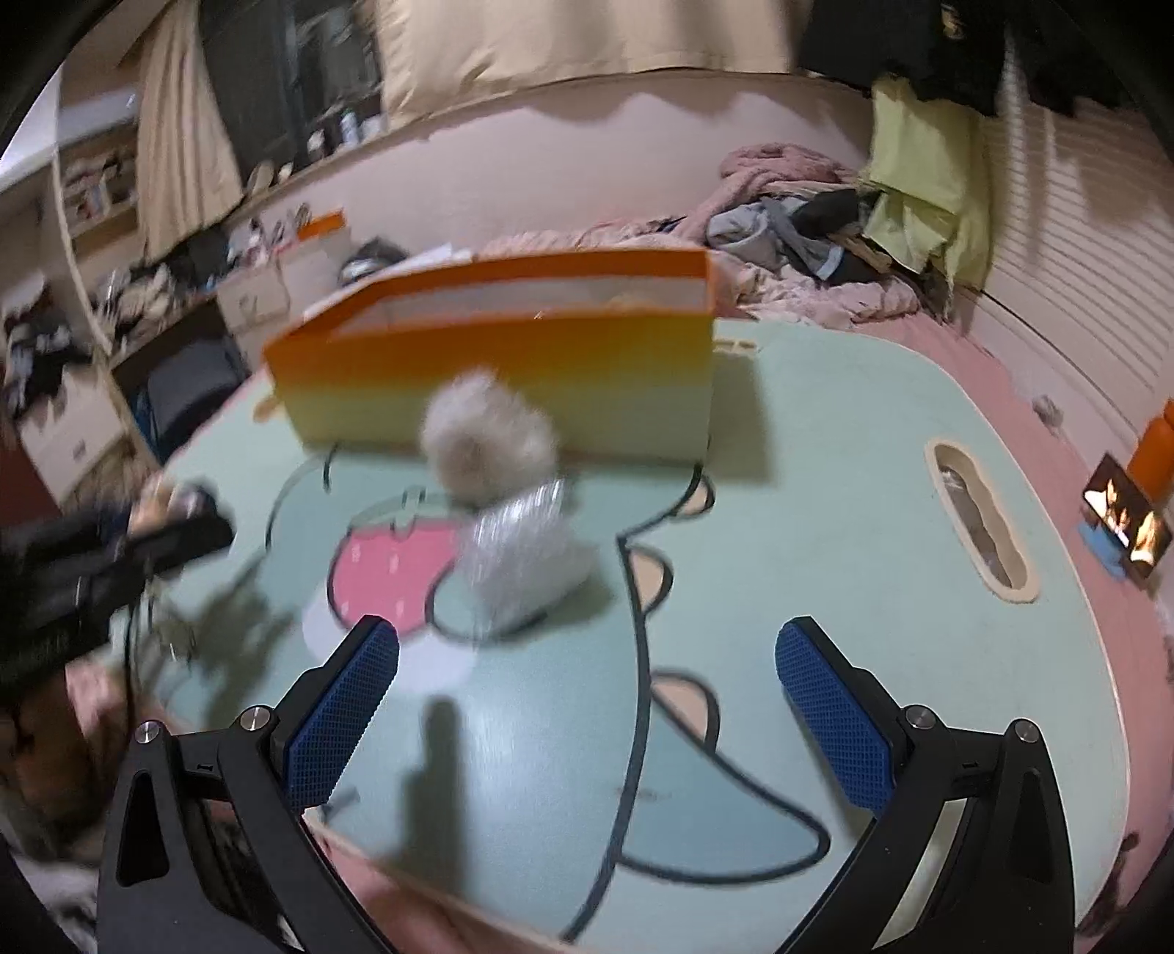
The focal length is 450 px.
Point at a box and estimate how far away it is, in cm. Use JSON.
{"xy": [498, 381], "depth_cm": 17.7}
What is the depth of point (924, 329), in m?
0.689
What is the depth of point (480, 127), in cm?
105.0
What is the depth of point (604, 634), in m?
0.136
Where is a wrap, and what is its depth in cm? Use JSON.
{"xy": [523, 547], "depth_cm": 13.1}
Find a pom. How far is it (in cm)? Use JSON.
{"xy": [489, 439], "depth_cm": 16.1}
